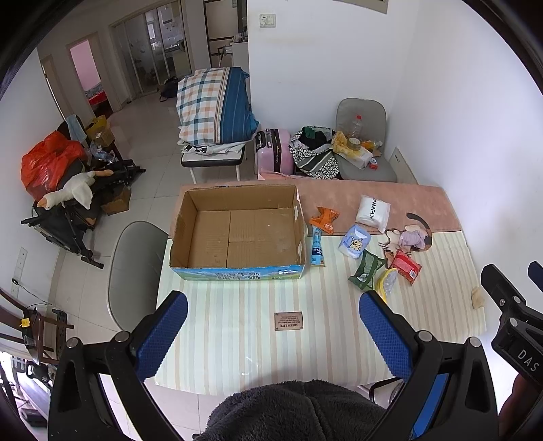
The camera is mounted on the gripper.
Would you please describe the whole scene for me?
This is a high view of a room with a light-coloured table, which holds an open container and a scatter of small items. Chairs stand around the table, and bags and clothes are piled up nearby. Black gripper parts frame the lower corners and the right side of the picture.
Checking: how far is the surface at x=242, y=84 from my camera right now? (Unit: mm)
~1152 mm
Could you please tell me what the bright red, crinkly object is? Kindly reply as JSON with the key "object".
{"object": "plastic bag"}
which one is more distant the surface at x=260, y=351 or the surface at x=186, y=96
the surface at x=186, y=96
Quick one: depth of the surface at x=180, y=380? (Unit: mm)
~413 mm
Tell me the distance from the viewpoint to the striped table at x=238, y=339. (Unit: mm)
~485 mm
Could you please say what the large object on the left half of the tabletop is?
It is an open, empty cardboard box.
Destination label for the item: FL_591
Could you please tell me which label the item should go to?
The item should go to FL_591.
